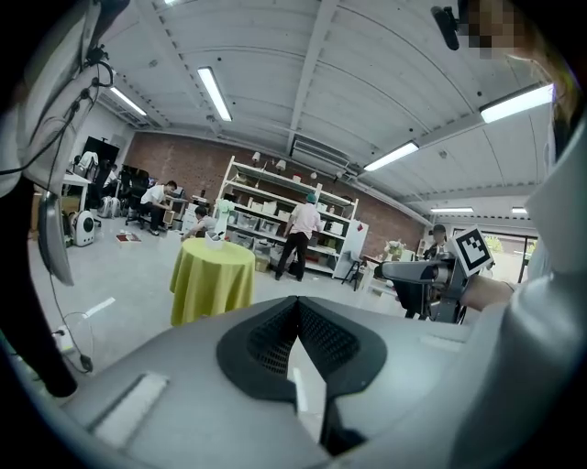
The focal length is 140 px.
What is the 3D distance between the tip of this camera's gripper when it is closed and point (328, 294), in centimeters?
246.6

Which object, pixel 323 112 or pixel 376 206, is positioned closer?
pixel 323 112

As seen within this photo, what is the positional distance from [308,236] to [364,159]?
7.286 ft

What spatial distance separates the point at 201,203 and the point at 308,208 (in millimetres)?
2527

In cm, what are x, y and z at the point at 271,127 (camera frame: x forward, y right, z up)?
(256.5, -50.1, 231.1)

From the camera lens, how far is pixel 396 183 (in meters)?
3.13

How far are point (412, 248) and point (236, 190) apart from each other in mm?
6091

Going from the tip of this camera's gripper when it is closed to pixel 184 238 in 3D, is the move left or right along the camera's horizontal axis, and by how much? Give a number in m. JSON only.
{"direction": "left", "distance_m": 1.696}

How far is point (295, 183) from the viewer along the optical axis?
111.10 inches

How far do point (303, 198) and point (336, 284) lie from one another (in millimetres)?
2196

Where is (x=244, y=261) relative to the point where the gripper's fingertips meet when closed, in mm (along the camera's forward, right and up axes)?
(708, -320, -121)

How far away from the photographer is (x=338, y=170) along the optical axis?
3.10 metres

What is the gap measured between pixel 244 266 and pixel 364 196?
398.9cm

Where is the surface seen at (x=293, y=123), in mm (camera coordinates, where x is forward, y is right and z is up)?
(2050, -17, 1941)

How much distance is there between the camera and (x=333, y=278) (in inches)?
124.57

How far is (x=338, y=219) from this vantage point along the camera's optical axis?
3.22m

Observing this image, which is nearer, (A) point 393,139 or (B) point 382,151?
(A) point 393,139

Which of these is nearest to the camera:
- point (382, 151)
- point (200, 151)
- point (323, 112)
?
point (323, 112)

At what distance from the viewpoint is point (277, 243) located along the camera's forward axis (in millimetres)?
3038

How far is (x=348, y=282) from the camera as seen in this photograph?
3.14 m

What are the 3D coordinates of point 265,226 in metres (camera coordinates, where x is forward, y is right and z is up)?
(2.862, -0.617, 0.143)

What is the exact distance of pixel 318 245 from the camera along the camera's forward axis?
3.29 meters

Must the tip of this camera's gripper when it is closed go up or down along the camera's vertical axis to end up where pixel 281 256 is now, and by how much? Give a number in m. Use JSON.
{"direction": "down", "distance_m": 0.347}

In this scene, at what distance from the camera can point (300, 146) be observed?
8.638ft

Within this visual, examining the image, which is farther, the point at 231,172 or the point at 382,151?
the point at 231,172

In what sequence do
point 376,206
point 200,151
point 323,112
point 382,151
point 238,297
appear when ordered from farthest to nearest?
1. point 376,206
2. point 200,151
3. point 382,151
4. point 323,112
5. point 238,297

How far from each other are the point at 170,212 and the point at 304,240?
9.219 ft
